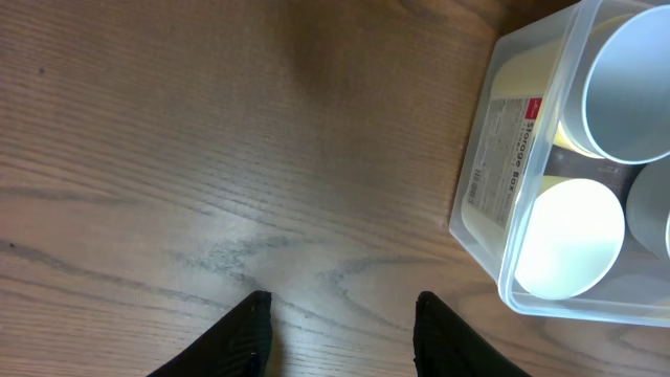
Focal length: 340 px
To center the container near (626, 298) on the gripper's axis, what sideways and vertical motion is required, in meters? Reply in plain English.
The sideways and vertical offset from the gripper's axis to the container near (626, 298) is 0.222 m to the right and 0.114 m down.
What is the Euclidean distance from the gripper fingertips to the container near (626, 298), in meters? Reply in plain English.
Measured from the fingertips, the container near (626, 298) is 0.279 m away.
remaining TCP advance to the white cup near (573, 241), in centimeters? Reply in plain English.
Counting only the direction the gripper points, the white cup near (573, 241) is ahead of the jaw tips by 10.1 cm.
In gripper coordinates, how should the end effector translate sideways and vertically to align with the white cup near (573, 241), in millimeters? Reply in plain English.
The in-plane displacement from the gripper axis to the white cup near (573, 241) amounts to 144 mm to the right and 45 mm down.
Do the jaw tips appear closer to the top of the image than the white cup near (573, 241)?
No.
